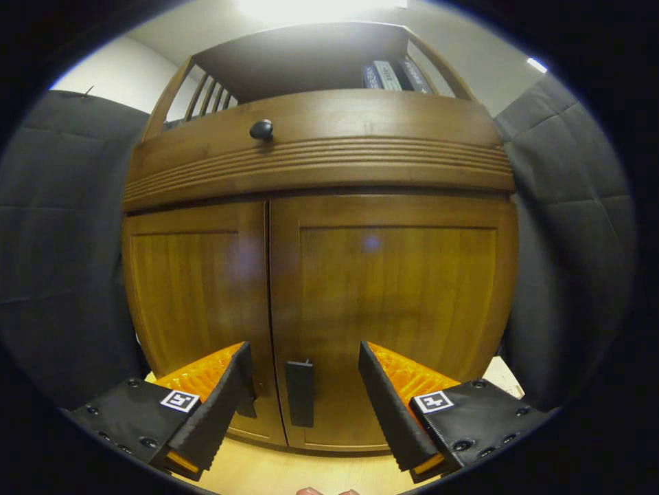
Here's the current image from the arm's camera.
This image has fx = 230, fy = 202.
> The surface at (134, 287) vs the surface at (312, 397), which is nearer the lens? Return JSON.
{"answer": "surface at (312, 397)"}
> Can you tell how far the surface at (414, 214) is from the camera? [centimeters] Return JSON.
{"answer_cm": 19.1}
> The surface at (493, 279) and the surface at (213, 181): which one is nearer to the camera? Return JSON.
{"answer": "surface at (493, 279)"}
> Find the depth of the surface at (267, 151). [centimeters] Return JSON.
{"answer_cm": 20.7}
> From the camera, how far is the surface at (312, 414)? [centimeters] Return JSON.
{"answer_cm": 19.8}
> Work out how far the surface at (267, 151) is from the surface at (213, 181). [centimeters] Return JSON.
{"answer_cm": 7.2}
